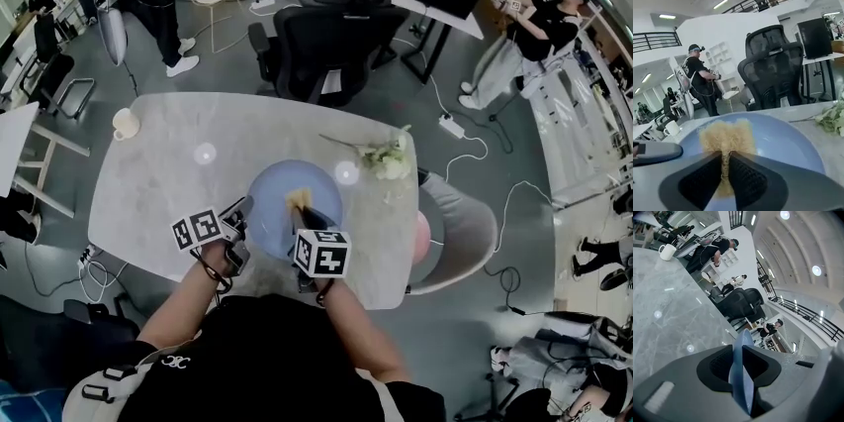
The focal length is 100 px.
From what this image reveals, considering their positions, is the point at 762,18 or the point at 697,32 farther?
the point at 697,32

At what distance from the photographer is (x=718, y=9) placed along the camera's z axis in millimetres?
4243

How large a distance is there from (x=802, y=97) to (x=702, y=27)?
158.73 inches

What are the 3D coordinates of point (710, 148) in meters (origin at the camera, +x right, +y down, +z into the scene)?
(-0.032, 0.050, 0.107)

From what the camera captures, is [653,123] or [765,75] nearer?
[765,75]

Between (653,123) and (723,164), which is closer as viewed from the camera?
(723,164)

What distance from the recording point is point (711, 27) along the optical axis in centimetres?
292.3

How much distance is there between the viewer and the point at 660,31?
289.9 centimetres

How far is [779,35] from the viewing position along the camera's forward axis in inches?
21.77

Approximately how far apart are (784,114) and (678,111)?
13.442ft

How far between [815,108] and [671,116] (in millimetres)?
2472

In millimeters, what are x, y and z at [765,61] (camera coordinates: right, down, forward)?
(183, -291, 624)

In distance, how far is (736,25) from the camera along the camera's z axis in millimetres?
2762

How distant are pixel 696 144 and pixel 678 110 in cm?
411.7

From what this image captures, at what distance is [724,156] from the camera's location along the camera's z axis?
10.3cm

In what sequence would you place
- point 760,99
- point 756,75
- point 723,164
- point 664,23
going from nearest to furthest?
1. point 723,164
2. point 756,75
3. point 760,99
4. point 664,23

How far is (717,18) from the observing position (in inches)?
108.13

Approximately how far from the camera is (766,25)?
2610 millimetres

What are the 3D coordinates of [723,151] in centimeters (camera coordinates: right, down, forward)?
(-1.6, 5.2, 10.5)

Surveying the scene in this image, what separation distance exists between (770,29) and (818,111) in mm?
536

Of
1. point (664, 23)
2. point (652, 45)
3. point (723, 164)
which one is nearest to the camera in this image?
point (723, 164)

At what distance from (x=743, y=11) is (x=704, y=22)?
80.31 inches

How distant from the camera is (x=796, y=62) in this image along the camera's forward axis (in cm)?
65.8
